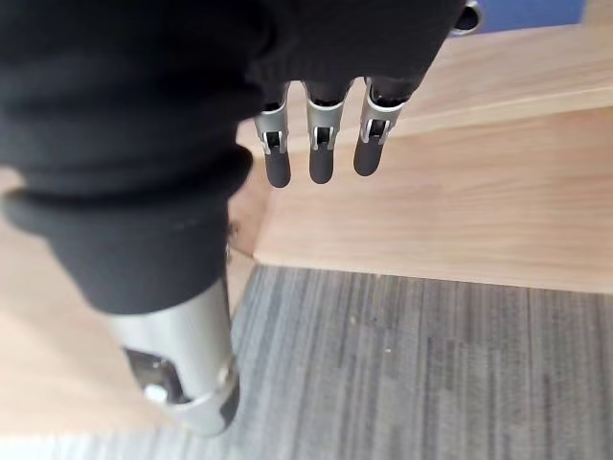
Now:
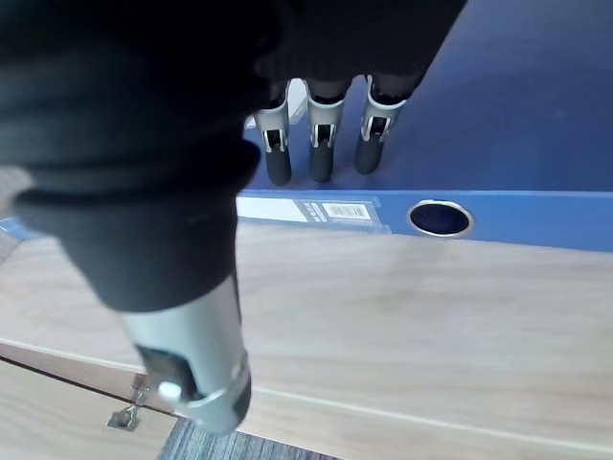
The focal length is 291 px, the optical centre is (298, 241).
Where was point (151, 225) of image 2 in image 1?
on the gripper
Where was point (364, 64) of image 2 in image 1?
on the gripper
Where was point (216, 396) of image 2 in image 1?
on the gripper
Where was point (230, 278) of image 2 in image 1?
on the gripper
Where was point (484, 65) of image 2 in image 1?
out of view
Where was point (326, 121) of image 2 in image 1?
on the gripper
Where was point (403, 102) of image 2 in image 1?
on the gripper
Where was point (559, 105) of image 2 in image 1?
out of view
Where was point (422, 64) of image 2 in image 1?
on the gripper
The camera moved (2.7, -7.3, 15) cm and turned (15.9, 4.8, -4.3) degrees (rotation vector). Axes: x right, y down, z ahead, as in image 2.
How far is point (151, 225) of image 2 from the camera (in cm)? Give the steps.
Same point in image 1: it moves with the camera, so can't triangulate
Estimated depth ~ 4.4 cm
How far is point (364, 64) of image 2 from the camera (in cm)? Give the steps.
Same point in image 1: it moves with the camera, so can't triangulate
Estimated depth ~ 6.6 cm
